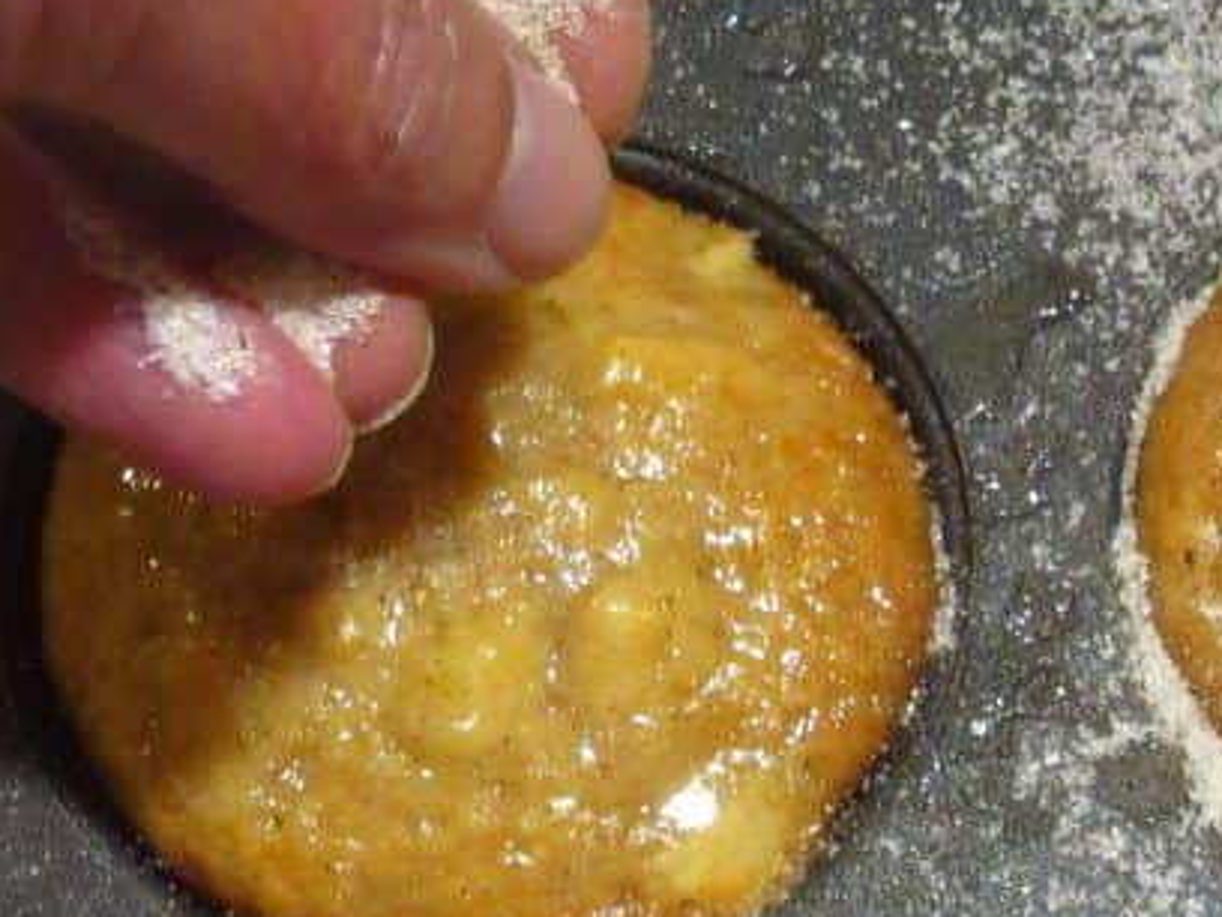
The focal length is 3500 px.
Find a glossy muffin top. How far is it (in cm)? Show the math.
Pixel: (519, 627)
Edges: (127, 798), (917, 462)
Span in the image = √((917 - 127)² + (798 - 462)²) = 858 px
Physical span ≈ 6.6 cm
Depth = focal length · physical span / span in the image = 3500 · 6.6 / 858 = 26.9 cm
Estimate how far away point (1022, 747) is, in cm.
26.9
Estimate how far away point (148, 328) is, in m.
0.24
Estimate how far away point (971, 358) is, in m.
0.28
